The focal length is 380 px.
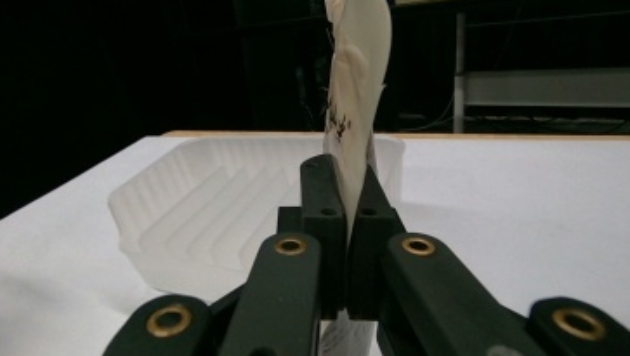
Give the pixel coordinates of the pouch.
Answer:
(360, 77)

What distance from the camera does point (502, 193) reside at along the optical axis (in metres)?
0.378

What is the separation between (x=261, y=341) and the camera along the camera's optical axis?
5.1 centimetres

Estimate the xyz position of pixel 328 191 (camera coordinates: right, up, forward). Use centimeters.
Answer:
(0.3, -0.3, 9.0)

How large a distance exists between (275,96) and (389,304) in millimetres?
1674

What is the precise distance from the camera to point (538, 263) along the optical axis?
0.965 feet

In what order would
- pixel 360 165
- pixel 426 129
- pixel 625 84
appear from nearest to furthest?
pixel 360 165, pixel 625 84, pixel 426 129

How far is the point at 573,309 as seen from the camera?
59 mm

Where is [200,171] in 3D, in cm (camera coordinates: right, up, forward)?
(-12.3, 0.8, 39.9)

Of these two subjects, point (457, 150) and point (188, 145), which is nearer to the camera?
point (188, 145)

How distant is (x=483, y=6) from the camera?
110.3 cm

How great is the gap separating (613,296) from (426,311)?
10.94 inches

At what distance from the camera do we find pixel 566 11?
1.564m

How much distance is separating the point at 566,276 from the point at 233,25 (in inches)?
57.27

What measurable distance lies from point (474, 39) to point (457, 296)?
1.884 m

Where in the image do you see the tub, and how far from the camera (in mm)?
[219, 202], 334 mm

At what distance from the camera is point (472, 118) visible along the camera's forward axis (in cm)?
202.8

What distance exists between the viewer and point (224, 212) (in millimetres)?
319

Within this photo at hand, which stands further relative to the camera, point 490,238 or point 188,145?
point 188,145
